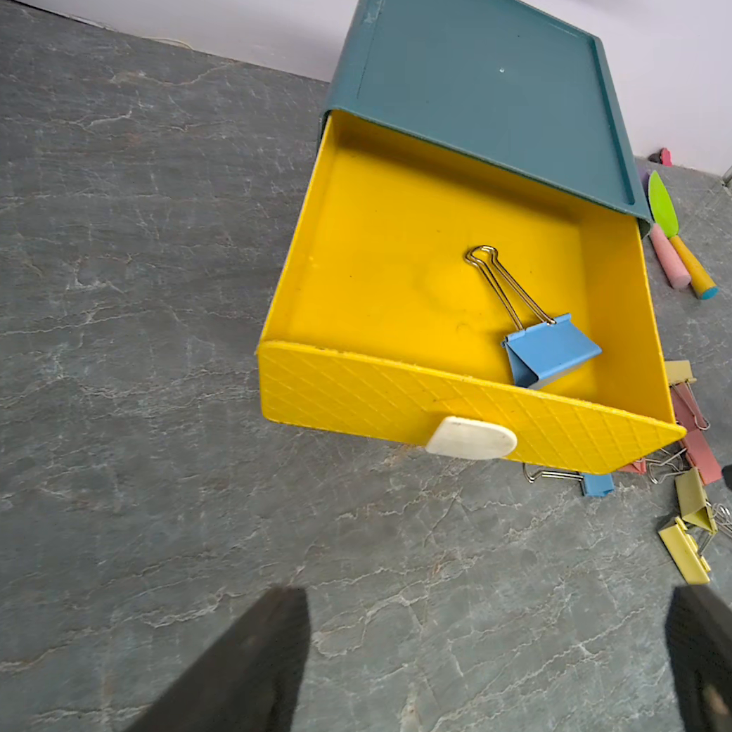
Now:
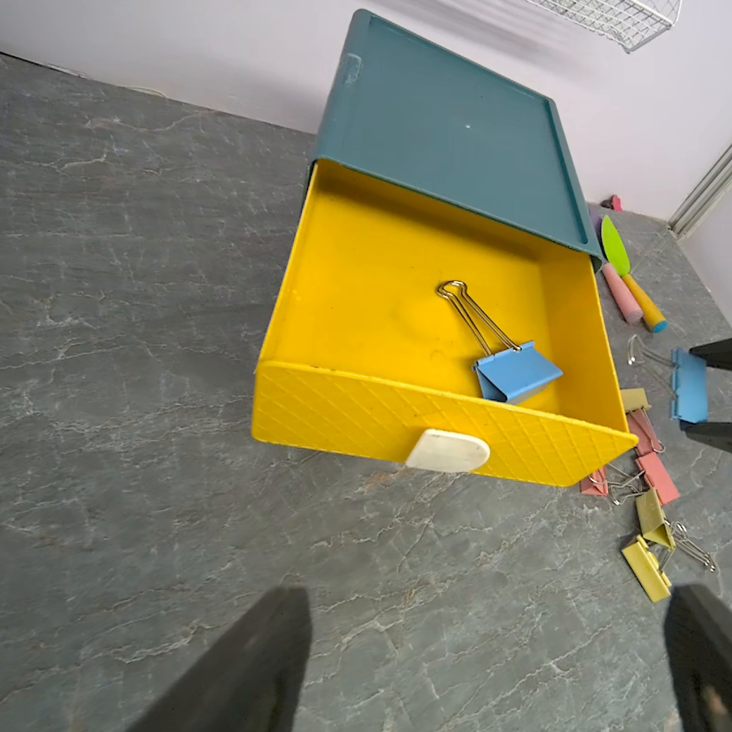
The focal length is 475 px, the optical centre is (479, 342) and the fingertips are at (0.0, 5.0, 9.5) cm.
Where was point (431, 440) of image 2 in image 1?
[452, 427]
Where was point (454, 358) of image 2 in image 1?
[482, 332]
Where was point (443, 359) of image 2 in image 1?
[469, 333]
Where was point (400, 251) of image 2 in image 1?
[425, 212]
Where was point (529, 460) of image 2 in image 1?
[561, 447]
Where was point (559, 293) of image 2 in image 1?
[600, 259]
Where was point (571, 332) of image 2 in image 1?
[612, 303]
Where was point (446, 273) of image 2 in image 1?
[476, 237]
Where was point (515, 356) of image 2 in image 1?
[548, 331]
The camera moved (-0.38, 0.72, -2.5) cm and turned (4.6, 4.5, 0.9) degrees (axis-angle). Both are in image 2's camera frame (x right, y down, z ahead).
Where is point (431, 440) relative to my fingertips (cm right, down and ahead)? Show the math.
Match in image 1: (452, 427)
Lens distortion: small
With the camera's turn undone = (452, 427) rotated by (-4.6, -4.5, -0.9) degrees = (415, 469)
Parallax in y = 469 − 440 = 29 px
Pixels from centre = 469 − 342 = 127 px
Depth = (focal length × move down − pixels from centre × move ahead) / parallax = (475 × 0.72 − 127 × (-2.5)) / 29 = (342 − (-317.5)) / 29 = 659.5 / 29 = 22.7 cm
Right of the camera ≈ -2.3 cm
Down from the camera ≈ 4.4 cm
From the fingertips = (right, down, depth) − fingertips = (-2.3, 4.4, 22.7) − (0.0, 5.0, 9.5) = (-2.3, -0.6, 13.2) cm
Would closing now pinch that exact spot? no
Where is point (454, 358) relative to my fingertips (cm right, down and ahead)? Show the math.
Match in image 1: (482, 332)
Lens distortion: small, but non-square pixels can throw off triangulation
Depth ≈ 28.7 cm
Right of the camera = (x − centre x) × depth / focal length = (454 − 479) × 28.7 / 475 = -1.5 cm
Down from the camera = (y − centre y) × depth / focal length = (358 − 342) × 28.7 / 475 = 1.0 cm
From the fingertips = (right, down, depth) − fingertips = (-1.5, 1.0, 28.7) − (0.0, 5.0, 9.5) = (-1.5, -4.0, 19.2) cm
Would closing now pinch that exact spot? no
